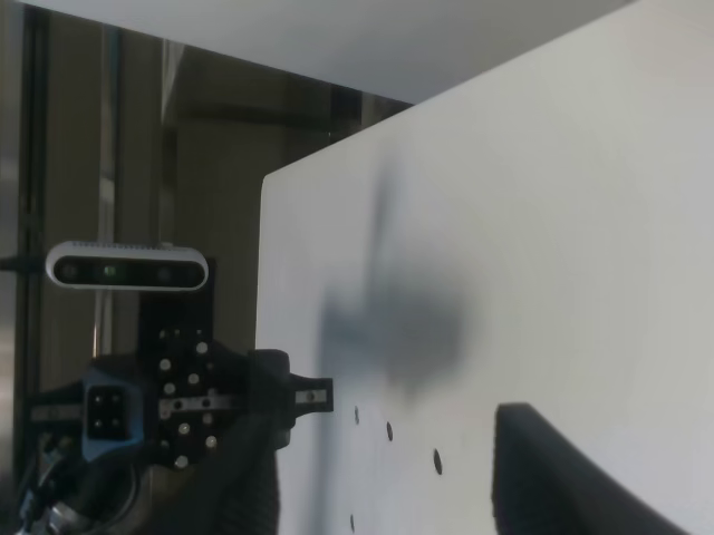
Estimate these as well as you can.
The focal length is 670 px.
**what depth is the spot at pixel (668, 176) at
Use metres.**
0.216

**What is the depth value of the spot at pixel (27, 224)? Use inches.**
61.9

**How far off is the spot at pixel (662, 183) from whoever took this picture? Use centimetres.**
21.9

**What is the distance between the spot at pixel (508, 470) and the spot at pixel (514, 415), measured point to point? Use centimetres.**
1.0

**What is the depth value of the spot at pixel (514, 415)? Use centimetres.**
11.2

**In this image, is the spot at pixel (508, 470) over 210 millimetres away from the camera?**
No.

